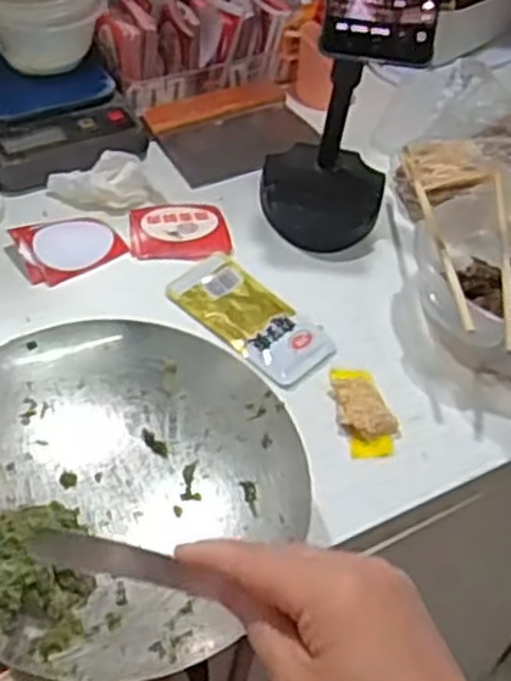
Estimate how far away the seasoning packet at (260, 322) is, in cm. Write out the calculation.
Edge pixels: (189, 269), (315, 369)
Real span ≈ 11.9 cm
Span in pixels = sqrt((315 - 189)^2 + (369 - 269)^2) = 161 px
Focal length ≈ 860 px
Depth = focal length * real span / span in pixels = 860 * 11.9 / 161 = 63.6 cm
